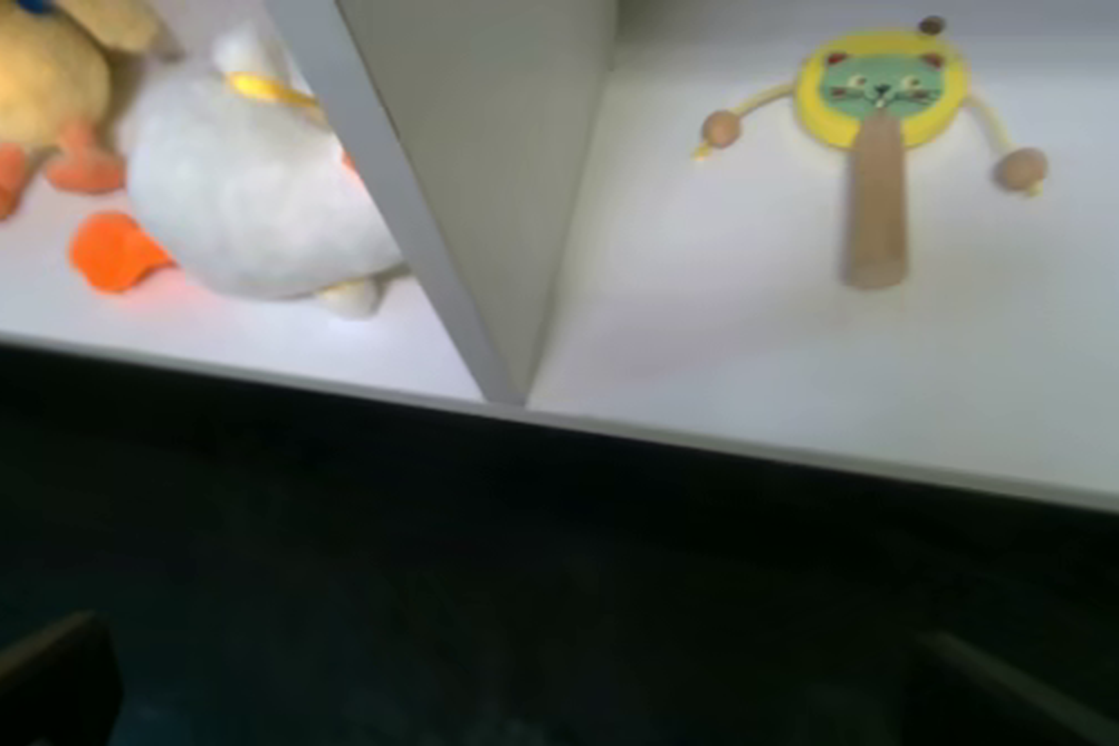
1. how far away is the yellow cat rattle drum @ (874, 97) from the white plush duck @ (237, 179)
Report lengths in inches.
8.2 inches
